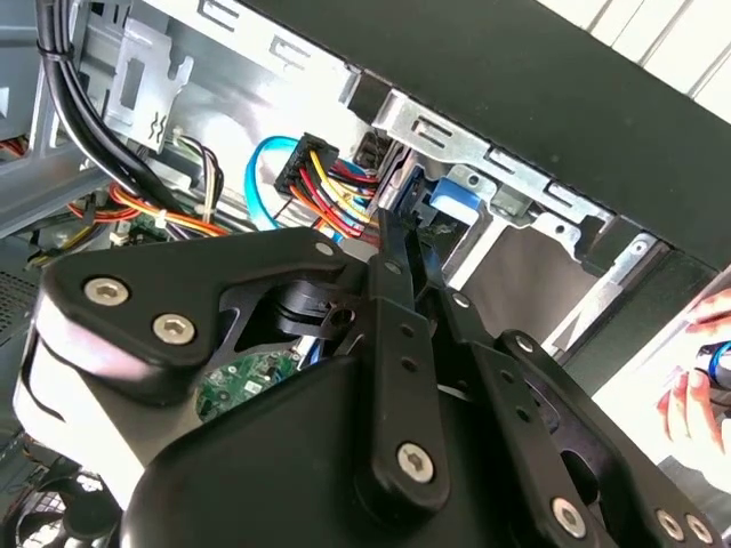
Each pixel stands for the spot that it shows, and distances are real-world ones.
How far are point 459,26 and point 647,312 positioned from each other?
0.366ft

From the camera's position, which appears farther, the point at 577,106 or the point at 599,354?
the point at 599,354

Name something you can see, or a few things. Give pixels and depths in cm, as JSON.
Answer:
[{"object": "blue bracket", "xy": [451, 194], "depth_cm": 15.2}]

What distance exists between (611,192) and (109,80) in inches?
11.76

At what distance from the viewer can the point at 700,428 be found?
1.189ft

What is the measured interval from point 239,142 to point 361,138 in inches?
3.36

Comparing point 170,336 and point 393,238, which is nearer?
point 170,336

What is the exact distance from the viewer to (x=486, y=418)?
0.084m

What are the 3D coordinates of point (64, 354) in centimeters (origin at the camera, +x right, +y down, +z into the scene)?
(-4.6, 1.3, 6.8)

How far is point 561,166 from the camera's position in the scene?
0.436 feet

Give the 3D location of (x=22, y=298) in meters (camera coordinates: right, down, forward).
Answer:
(-0.234, 0.019, 0.307)

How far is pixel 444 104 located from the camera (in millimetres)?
128

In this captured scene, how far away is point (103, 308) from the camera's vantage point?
6.8 centimetres

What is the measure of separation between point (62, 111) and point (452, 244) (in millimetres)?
163

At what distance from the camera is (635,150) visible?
12.9cm

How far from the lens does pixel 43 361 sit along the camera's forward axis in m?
0.072

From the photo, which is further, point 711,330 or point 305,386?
point 711,330

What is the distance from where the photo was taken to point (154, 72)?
237 mm
